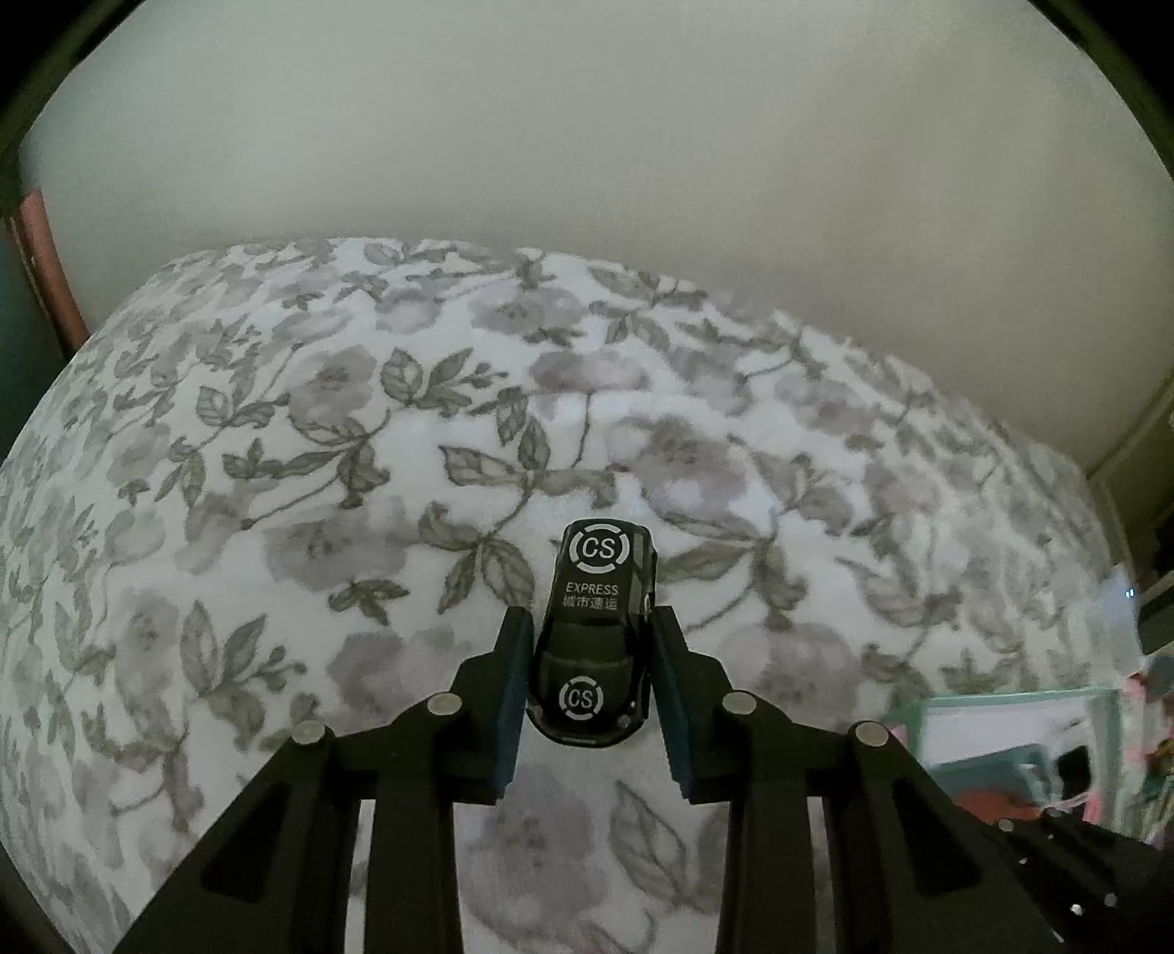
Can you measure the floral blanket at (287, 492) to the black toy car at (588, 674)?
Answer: 7.2 inches
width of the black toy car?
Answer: 1.0 inches
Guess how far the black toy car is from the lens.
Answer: 4.3 inches
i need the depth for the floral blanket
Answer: 7.7 inches
